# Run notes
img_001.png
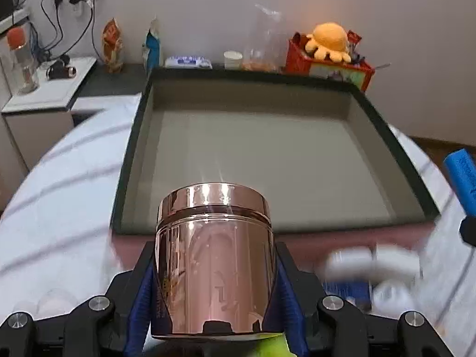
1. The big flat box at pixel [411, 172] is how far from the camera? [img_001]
0.241 meters
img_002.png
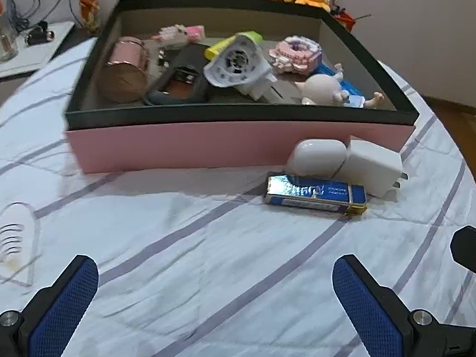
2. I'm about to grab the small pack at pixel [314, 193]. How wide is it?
0.022 meters
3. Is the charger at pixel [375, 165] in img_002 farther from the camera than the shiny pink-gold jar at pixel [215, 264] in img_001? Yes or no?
yes
